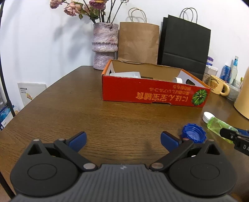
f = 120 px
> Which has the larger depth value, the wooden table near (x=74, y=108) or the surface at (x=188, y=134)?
the wooden table near (x=74, y=108)
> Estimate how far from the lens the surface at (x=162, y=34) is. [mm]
approximately 509 millimeters
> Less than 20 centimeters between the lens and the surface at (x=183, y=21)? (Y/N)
N
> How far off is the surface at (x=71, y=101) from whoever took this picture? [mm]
approximately 294 millimeters
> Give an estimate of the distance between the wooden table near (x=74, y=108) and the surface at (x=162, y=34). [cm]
approximately 54.9 centimeters
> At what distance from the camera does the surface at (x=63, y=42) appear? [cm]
approximately 59.7 centimeters
